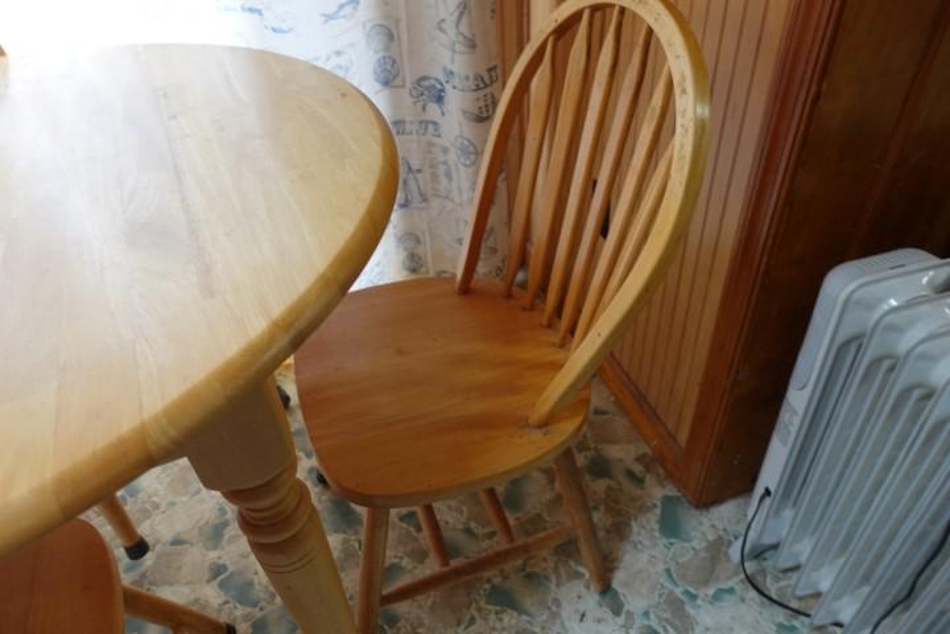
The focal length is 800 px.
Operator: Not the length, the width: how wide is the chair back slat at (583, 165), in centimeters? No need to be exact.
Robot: 2 cm
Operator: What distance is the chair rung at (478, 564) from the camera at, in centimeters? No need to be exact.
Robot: 124 cm
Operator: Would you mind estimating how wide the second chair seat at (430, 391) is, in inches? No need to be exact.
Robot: 16 in
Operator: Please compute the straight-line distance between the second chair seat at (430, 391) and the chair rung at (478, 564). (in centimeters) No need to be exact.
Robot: 32 cm
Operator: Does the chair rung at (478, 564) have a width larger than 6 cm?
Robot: no
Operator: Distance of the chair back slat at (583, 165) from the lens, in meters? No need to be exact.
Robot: 1.09 m
